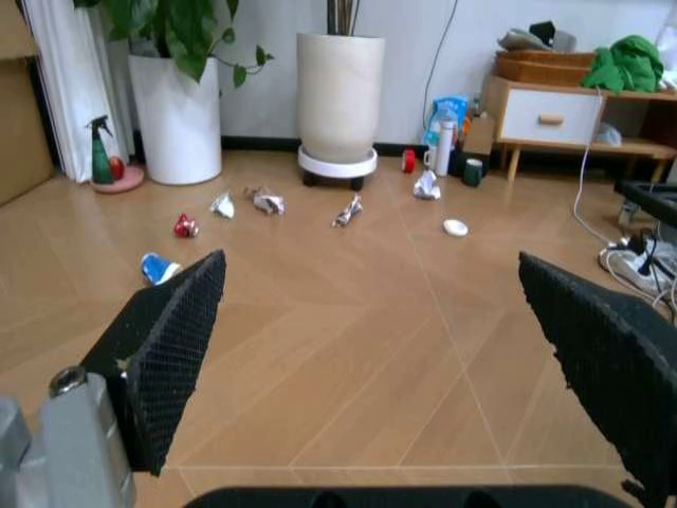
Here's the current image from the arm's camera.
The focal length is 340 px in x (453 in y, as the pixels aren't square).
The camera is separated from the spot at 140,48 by 1478 mm.
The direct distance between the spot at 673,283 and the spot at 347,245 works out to 1046 mm.
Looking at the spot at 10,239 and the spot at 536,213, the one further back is the spot at 536,213.
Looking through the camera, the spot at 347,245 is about 1196 mm away.
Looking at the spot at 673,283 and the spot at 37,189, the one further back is the spot at 37,189.
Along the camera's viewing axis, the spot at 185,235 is 1165 mm out.
